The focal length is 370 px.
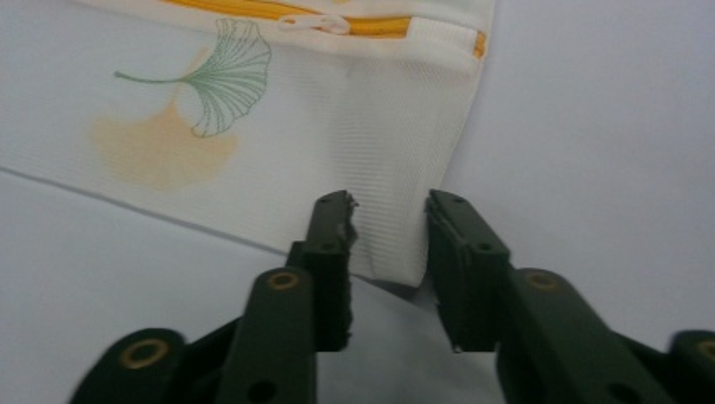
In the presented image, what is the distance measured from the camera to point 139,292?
12.9 centimetres

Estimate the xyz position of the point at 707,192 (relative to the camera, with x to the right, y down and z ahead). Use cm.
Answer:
(12.8, -0.3, 13.3)

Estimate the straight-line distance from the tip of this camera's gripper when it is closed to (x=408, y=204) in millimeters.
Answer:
13

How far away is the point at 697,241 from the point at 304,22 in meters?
0.174

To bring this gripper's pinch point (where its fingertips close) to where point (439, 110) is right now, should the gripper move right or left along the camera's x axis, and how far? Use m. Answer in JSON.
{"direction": "right", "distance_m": 0.022}

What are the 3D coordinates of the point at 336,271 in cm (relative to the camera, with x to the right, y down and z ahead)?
(-0.4, 1.5, 7.7)

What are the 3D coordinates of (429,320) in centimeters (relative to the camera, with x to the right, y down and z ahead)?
(2.1, 3.5, 10.7)

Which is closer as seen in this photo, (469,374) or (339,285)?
(339,285)

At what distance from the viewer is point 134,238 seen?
13.7 cm

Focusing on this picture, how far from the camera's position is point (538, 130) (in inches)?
5.76

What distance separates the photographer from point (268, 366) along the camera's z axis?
2.11 inches

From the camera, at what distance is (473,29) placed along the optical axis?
0.154 meters

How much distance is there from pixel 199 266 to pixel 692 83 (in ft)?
0.673

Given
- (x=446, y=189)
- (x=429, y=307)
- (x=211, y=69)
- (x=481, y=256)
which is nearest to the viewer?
(x=481, y=256)

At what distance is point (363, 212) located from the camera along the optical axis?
12.5 cm

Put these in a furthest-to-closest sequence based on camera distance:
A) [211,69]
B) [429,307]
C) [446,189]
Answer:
[211,69]
[446,189]
[429,307]

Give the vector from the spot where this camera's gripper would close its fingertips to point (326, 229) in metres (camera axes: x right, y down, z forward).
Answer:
(-0.016, 0.000, -0.026)

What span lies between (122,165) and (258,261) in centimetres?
7.5

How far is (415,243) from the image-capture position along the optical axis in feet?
0.378

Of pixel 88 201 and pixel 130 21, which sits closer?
pixel 88 201

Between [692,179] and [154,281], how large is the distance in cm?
20.0

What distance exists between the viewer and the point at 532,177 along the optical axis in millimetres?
140

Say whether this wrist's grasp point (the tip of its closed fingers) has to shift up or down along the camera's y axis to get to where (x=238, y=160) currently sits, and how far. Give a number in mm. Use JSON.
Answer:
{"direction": "up", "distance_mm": 22}

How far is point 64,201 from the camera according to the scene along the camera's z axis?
0.142 m

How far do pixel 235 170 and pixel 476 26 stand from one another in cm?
11.6

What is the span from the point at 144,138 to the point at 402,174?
10.8cm

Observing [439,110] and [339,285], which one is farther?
[439,110]
